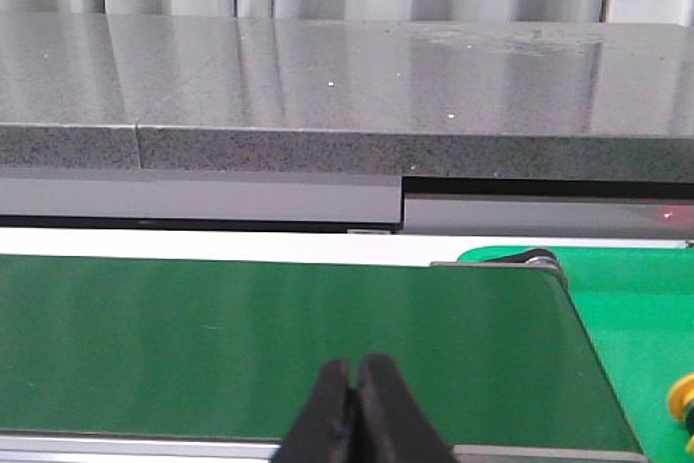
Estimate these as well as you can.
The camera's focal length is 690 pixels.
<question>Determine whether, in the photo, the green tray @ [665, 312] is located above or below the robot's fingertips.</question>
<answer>above</answer>
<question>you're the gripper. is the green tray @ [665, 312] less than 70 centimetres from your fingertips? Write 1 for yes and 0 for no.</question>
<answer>1</answer>
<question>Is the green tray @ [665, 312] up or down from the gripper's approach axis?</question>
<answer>down</answer>
